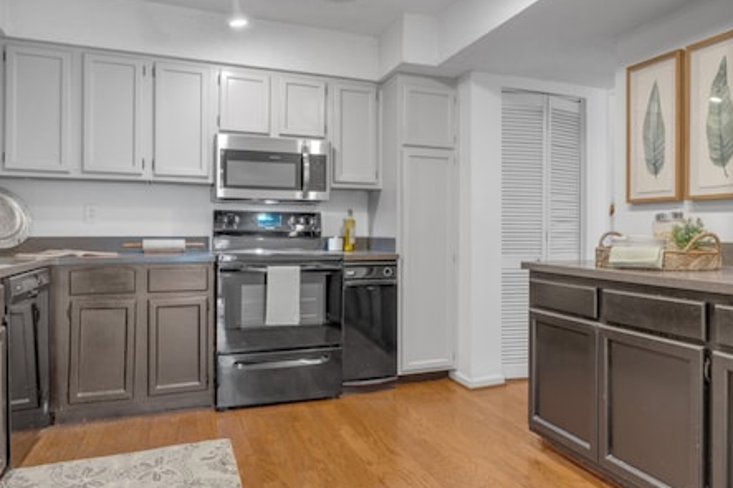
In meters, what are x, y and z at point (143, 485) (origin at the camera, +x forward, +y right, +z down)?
(2.35, -0.96, 1.04)

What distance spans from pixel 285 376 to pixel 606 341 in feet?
6.53

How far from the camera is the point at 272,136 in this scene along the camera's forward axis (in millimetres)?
3761

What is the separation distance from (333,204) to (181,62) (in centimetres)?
149

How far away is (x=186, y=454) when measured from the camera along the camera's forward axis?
2.65m

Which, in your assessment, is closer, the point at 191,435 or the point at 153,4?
the point at 191,435

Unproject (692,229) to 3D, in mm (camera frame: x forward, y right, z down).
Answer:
(2273, 1430, -67)

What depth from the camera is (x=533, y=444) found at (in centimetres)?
275

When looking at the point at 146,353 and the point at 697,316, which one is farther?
the point at 146,353

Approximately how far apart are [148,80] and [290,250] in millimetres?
1478

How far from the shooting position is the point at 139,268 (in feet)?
10.5

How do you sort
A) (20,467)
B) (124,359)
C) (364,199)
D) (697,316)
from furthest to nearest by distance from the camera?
(364,199) > (124,359) > (20,467) > (697,316)

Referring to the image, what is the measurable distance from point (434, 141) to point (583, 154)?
120 centimetres

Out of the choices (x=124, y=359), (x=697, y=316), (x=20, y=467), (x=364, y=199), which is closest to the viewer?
(x=697, y=316)

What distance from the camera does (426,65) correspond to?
3.60 m

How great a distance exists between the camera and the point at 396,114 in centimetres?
380

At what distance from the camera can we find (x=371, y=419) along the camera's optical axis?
3141 mm

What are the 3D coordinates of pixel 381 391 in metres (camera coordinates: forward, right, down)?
(3.69, 0.11, 1.01)

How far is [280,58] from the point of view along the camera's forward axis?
3.76 metres

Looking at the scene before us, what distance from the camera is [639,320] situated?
2070 millimetres

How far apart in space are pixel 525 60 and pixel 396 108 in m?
0.94

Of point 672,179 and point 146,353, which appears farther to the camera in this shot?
point 146,353

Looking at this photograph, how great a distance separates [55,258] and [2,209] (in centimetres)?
67
